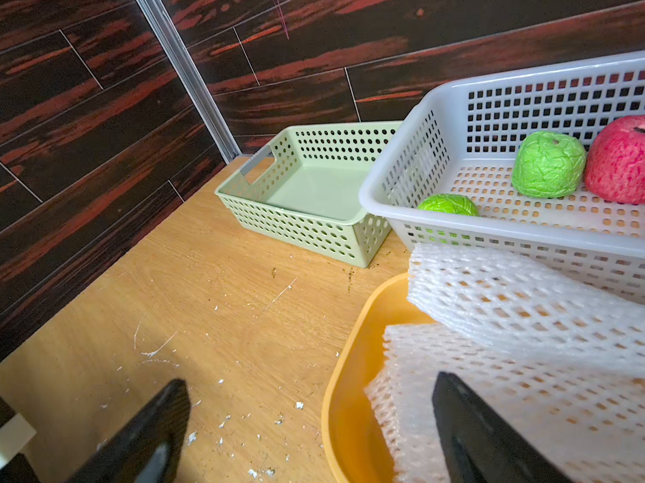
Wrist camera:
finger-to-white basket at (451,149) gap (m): 0.423
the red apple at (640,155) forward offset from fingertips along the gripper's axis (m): 0.197
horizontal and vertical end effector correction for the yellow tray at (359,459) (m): right: 0.037; down: 0.139
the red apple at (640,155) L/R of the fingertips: right
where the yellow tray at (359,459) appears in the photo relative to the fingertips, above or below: below
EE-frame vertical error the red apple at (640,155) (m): up: 0.026
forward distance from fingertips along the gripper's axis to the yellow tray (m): 0.051
